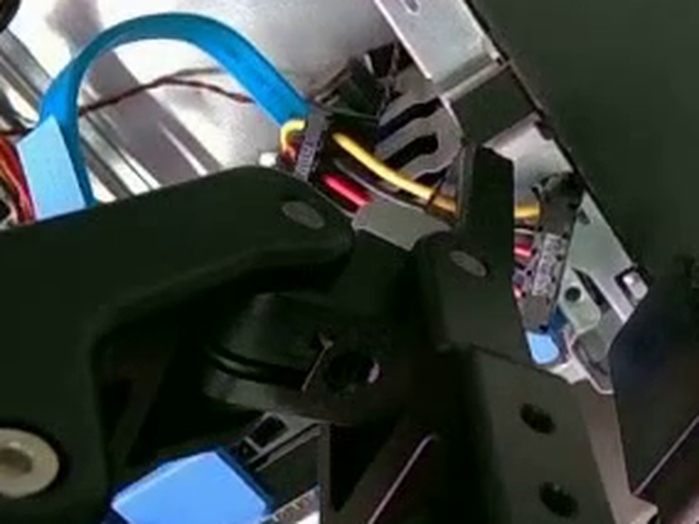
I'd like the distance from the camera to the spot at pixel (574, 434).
approximately 88mm
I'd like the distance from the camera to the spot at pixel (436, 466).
approximately 89mm
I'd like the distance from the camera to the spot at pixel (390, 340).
approximately 107mm
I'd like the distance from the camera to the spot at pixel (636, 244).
approximately 166mm
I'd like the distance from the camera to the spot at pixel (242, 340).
approximately 104mm
